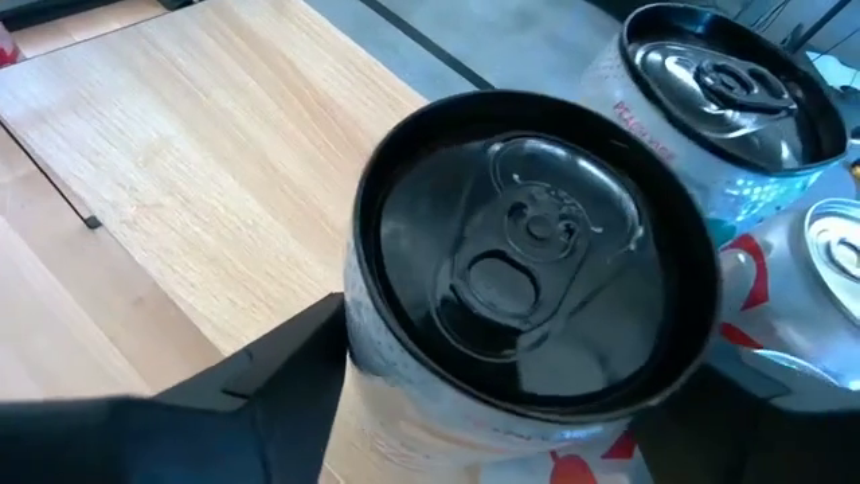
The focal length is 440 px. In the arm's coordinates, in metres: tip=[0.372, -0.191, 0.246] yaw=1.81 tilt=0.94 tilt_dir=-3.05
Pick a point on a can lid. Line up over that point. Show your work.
Can lid: pixel (538, 269)
Spot straight below the gripper: (470, 313)
Gap right in the image ≈ 0.001 m
Gap up in the image ≈ -0.007 m (measured parallel to the ground, though from here the point appears above the landing spot)
Image right, in the arm's axes = (cos(yaw), sin(yaw)) = (cos(1.81), sin(1.81)) = (-0.237, 0.972)
Image up, in the arm's axes = (-sin(yaw), cos(yaw)) = (-0.972, -0.237)
Move = gap right · image right + gap up · image up = 0.001 · (-0.237, 0.972) + (-0.007) · (-0.972, -0.237) = (0.007, 0.003) m
New position = tip + move = (0.372, -0.191) + (0.007, 0.003) = (0.379, -0.188) m
Distance to move = √(0.007² + 0.003²) = 0.008 m
Lined up already (within 0.02 m)? 0.008 < 0.02, so yes
